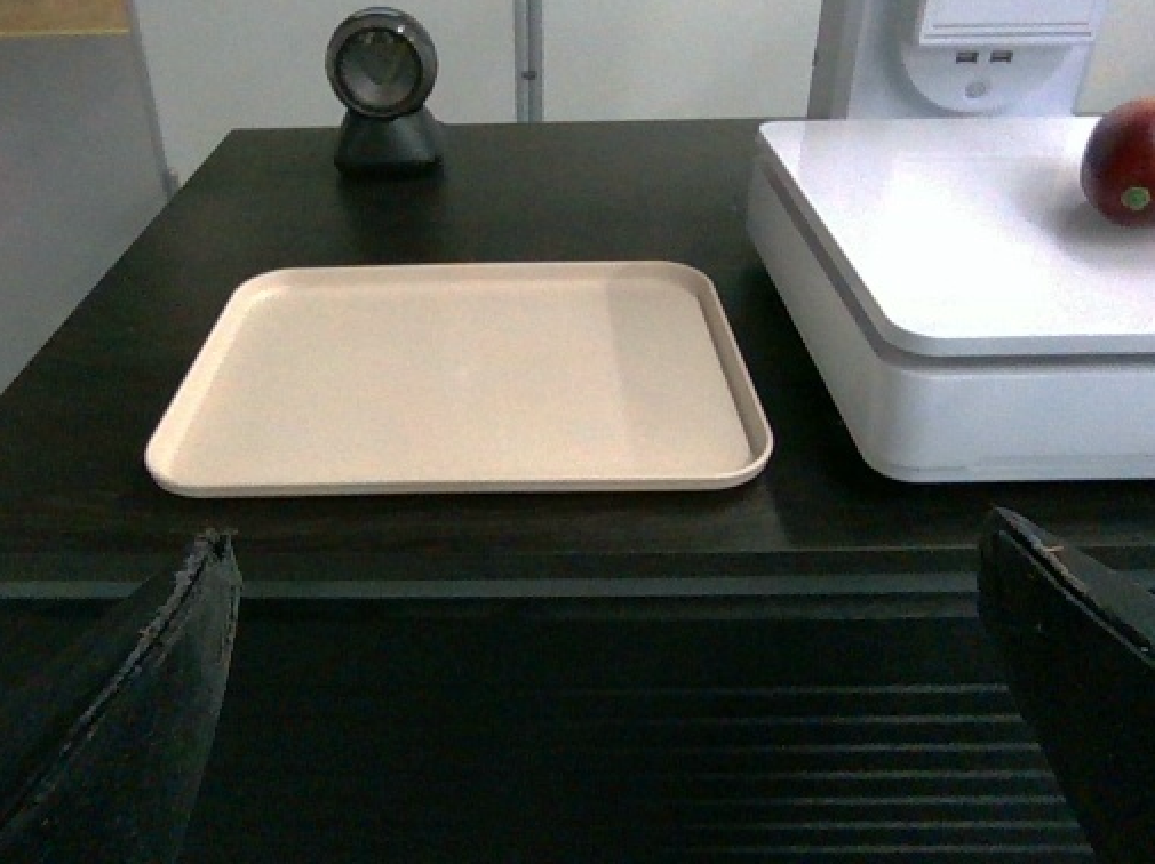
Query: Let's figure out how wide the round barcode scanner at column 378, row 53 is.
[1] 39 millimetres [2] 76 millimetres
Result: [2]
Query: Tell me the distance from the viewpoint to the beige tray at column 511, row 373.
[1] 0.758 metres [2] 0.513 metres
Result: [2]
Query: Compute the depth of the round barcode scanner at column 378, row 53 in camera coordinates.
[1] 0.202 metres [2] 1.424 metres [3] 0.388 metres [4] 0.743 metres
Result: [4]
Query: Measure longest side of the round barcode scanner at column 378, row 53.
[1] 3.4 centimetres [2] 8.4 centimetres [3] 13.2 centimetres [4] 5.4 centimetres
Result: [3]
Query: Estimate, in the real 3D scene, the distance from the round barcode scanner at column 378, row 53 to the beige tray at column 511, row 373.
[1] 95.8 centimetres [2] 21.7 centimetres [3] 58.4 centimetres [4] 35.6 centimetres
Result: [4]
